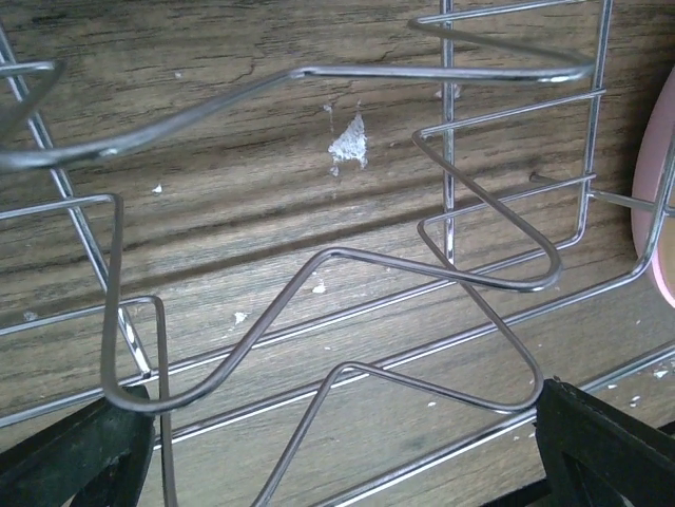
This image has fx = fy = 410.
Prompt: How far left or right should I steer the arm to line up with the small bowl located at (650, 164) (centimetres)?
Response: 12.9 centimetres to the right.

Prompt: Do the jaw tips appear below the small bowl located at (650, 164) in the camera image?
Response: Yes.

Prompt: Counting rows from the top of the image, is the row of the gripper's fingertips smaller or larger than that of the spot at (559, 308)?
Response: Larger.

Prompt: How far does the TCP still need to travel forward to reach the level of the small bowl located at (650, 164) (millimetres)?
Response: 101 millimetres.

